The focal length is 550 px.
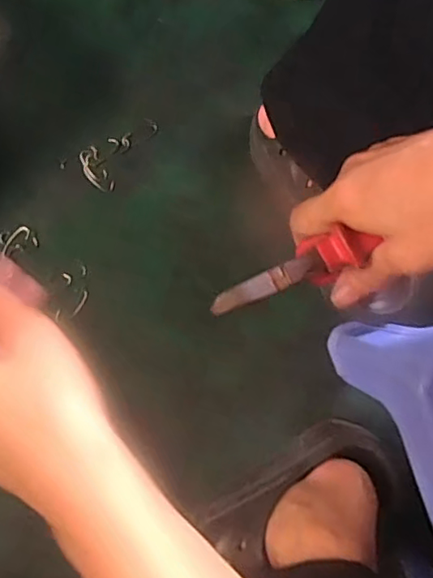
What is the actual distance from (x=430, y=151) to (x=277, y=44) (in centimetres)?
39.9

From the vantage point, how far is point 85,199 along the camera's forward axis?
0.578m

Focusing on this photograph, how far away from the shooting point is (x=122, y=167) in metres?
0.579

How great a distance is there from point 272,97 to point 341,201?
8.43 inches

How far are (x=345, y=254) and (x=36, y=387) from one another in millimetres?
158

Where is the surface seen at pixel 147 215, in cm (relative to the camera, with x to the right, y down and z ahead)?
(-7.4, -8.3, 58.8)

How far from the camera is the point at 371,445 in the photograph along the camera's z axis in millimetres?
554

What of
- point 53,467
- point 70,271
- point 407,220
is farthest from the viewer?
point 70,271

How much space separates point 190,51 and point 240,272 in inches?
10.32

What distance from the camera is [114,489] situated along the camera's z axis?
9.00 inches

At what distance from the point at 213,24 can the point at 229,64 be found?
53 mm

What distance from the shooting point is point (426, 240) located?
0.263 metres

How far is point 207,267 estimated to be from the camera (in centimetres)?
59.6

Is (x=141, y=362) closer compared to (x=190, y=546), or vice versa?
(x=190, y=546)

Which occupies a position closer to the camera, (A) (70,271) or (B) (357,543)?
(B) (357,543)

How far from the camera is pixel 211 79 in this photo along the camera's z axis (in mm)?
605

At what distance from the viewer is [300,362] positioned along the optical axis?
59.8 cm

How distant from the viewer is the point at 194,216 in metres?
0.591

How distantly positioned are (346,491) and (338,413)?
8.9 centimetres

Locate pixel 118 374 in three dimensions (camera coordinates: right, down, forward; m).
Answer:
(-0.101, 0.079, 0.589)

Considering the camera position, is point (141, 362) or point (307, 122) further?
point (141, 362)

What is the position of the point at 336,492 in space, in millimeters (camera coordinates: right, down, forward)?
(94, 153, 516)

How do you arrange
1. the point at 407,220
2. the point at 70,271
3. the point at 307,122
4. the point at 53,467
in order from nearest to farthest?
the point at 53,467, the point at 407,220, the point at 307,122, the point at 70,271
